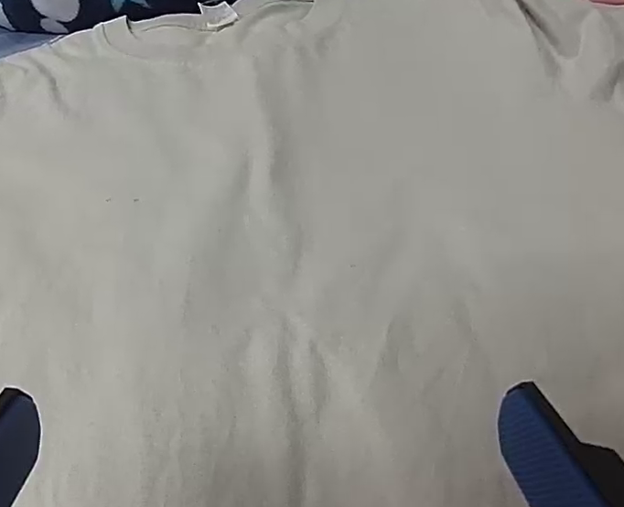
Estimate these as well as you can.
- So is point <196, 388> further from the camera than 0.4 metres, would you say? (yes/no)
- no
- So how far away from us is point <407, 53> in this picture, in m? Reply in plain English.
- 0.346 metres, roughly.
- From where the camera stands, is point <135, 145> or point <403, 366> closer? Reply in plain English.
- Point <403, 366> is nearer.
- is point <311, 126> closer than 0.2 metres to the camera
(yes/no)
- no
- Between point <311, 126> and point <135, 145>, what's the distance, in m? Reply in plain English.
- Straight line: 0.097 metres.
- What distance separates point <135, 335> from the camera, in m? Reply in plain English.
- Around 0.208 metres.
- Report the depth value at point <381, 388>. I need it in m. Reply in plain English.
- The camera is 0.192 metres from point <381, 388>.
